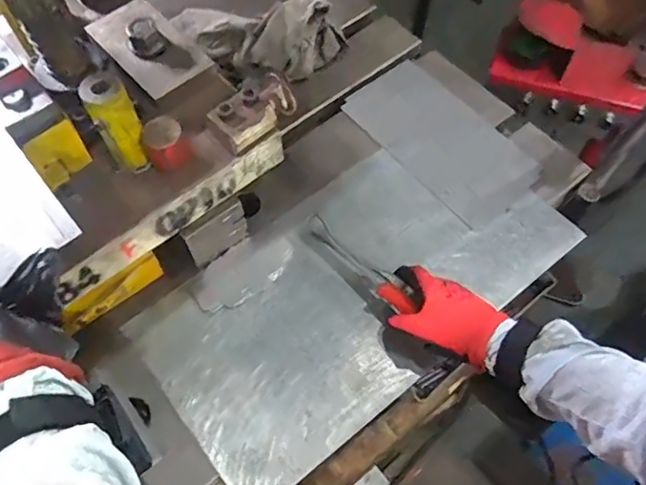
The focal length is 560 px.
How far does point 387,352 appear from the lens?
62.0 cm

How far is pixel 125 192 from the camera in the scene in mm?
587

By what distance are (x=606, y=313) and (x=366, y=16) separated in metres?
1.48

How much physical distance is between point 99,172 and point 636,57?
3.306ft

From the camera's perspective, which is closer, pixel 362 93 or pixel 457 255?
pixel 457 255

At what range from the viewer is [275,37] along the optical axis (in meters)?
0.78

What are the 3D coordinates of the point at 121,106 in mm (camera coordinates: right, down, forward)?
(-191, -128, 536)

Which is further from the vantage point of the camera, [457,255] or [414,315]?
[457,255]

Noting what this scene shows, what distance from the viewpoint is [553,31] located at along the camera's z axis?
1070mm

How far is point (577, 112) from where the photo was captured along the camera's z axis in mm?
1200

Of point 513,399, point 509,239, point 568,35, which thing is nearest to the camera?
point 513,399

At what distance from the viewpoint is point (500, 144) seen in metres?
0.76

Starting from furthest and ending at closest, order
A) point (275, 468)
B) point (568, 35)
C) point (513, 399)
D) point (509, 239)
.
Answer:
point (568, 35)
point (509, 239)
point (275, 468)
point (513, 399)

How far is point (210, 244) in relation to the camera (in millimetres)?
633

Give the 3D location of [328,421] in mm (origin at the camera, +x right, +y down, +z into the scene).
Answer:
(6, 190, 585)

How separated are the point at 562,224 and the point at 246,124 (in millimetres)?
405

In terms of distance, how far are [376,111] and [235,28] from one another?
0.23 meters

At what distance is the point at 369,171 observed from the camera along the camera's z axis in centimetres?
72.5

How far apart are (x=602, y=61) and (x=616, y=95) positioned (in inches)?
3.23

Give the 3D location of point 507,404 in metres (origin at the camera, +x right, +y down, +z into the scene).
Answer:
(0.170, 0.150, 0.514)

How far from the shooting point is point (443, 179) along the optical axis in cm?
73.4

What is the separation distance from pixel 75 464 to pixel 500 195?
58.1cm

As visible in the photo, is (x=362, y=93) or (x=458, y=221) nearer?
(x=458, y=221)
